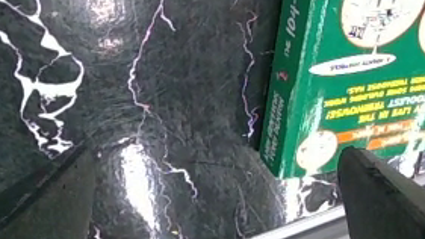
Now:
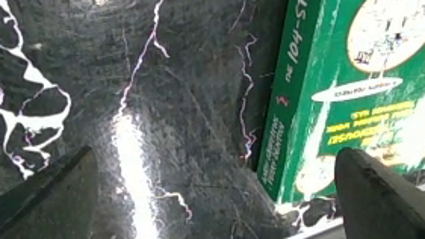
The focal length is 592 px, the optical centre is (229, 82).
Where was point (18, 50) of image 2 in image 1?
[37, 17]
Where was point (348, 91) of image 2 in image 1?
[344, 65]
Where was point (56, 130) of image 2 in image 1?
[70, 99]
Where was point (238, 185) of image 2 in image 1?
[241, 164]
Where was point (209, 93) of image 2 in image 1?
[213, 68]
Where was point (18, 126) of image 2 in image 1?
[35, 92]
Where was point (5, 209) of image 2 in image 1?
on the gripper
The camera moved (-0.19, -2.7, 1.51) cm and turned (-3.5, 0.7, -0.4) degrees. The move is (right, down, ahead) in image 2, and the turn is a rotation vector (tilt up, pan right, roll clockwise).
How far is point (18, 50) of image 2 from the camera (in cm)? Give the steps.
In image 1: (37, 17)
Lens distortion: small
With the camera's turn undone = (37, 17) rotated by (3.5, -0.7, 0.4) degrees = (28, -22)
Disparity in y = -22 − 50 = -72 px
Pixels from centre = -22 − 82 = -104 px
Depth = (focal length × move down − pixels from centre × move ahead) ÷ disparity = (592 × (-2.7) − (-104) × 1.51) ÷ (-72) = (-1598.4 − (-157.04)) ÷ (-72) = -1441.36 ÷ (-72) = 20.0 cm
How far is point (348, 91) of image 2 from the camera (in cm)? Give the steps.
In image 1: (344, 65)
Lens distortion: small
With the camera's turn undone = (344, 65) rotated by (3.5, -0.7, 0.4) degrees = (337, 30)
Disparity in y = 30 − 91 = -61 px
Pixels from centre = 30 − 82 = -52 px
Depth = (focal length × move down − pixels from centre × move ahead) ÷ disparity = (592 × (-2.7) − (-52) × 1.51) ÷ (-61) = (-1598.4 − (-78.52)) ÷ (-61) = -1519.88 ÷ (-61) = 24.9 cm
